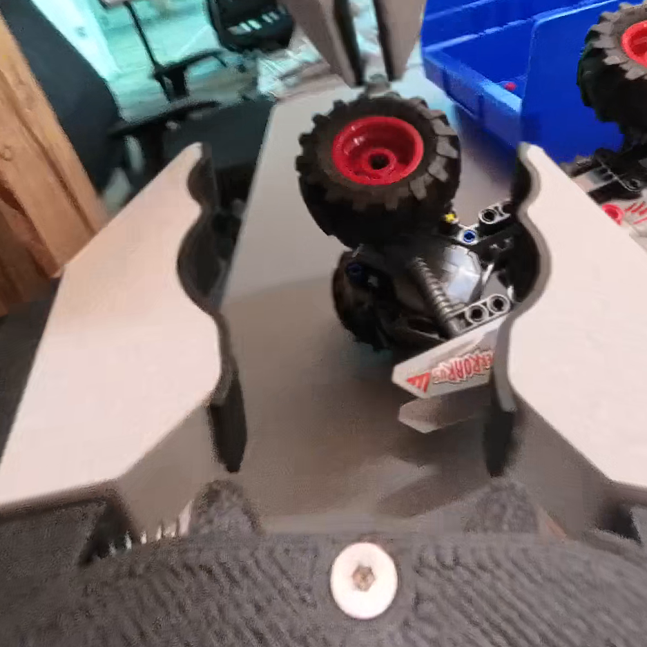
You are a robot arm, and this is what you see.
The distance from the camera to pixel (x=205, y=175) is 0.119m.
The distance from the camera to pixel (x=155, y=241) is 0.097m.
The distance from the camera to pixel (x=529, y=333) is 0.079m.
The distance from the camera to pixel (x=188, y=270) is 0.095m.
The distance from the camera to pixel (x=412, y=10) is 0.124m.
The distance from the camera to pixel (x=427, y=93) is 0.512m.
